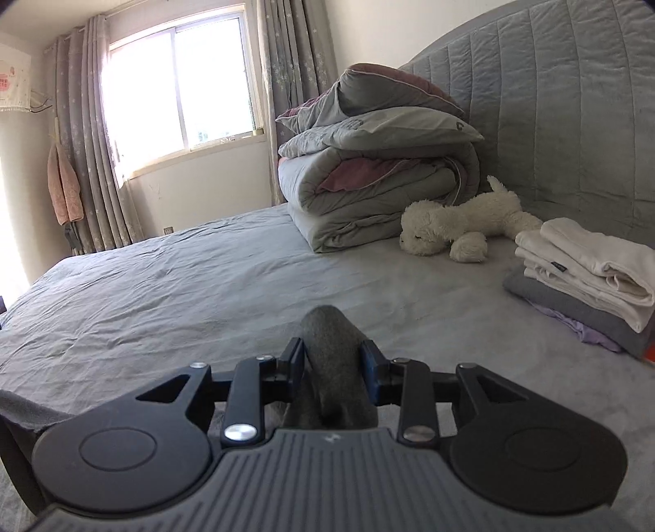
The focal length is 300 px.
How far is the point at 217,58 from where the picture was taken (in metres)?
2.217

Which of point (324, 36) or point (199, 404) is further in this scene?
point (324, 36)

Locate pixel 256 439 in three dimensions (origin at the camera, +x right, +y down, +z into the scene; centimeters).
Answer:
(-1.6, 3.7, 5.8)

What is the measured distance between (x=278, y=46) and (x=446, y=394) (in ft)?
9.565

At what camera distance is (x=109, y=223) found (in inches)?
83.22

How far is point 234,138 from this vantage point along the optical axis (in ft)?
8.087

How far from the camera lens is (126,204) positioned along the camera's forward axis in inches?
85.29

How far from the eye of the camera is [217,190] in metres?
2.441

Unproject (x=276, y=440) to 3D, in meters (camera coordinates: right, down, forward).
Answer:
(-0.012, 0.036, 0.058)

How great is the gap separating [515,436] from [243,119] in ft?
9.610

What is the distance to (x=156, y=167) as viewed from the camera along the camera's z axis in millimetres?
2273

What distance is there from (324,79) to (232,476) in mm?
2865

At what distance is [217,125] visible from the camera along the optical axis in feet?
7.906

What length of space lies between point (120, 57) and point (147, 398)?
10.782 feet

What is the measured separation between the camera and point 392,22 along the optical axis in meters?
1.322

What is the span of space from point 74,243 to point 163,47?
198.5 cm

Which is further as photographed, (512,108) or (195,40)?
(195,40)

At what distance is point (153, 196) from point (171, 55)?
54.76 inches

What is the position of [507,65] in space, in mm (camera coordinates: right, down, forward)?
(481, -558, 575)

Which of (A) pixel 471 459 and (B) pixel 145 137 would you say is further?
(B) pixel 145 137

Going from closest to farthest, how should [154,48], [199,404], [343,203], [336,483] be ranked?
[336,483] < [199,404] < [343,203] < [154,48]

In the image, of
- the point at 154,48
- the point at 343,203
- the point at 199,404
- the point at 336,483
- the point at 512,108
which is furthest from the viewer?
the point at 154,48

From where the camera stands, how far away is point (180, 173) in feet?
7.673
